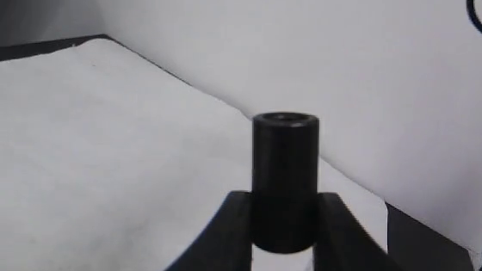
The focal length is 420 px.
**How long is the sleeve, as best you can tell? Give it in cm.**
3.6

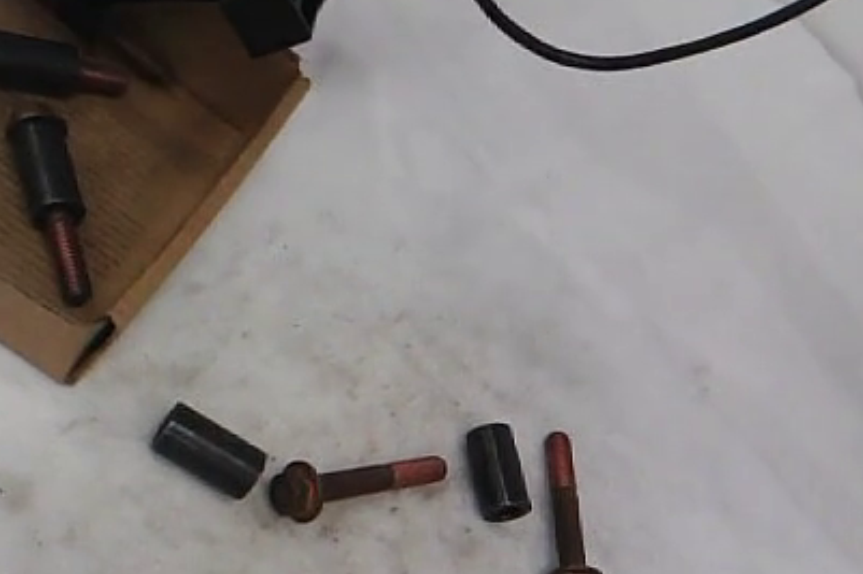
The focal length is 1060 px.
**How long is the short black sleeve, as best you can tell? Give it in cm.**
3.5

